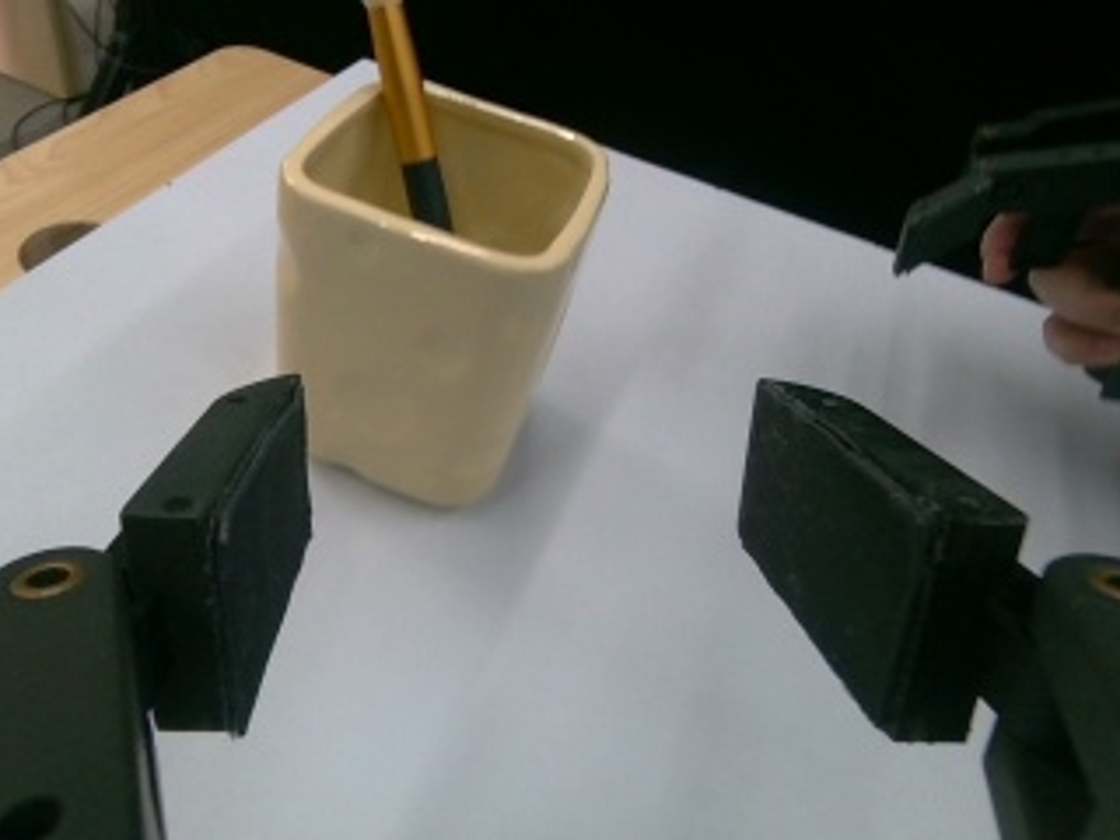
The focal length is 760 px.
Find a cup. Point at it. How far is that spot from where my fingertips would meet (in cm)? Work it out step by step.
Where the fingertips would meet: at (519, 433), depth ≈ 11.2 cm
Cup: at (418, 306), depth ≈ 20.5 cm
Forward = object depth - fingertip depth = 20.5 - 11.2 = 9.3 cm
Right of the fingertips ≈ -1.9 cm
Down from the fingertips ≈ -3.3 cm
Distance = √(forward² + right² + down²) = √(9.3² + (-1.9)² + (-3.3)²) = 10.0 cm
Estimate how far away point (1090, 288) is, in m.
0.291
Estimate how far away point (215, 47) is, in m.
1.385
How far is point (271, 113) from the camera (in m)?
0.481
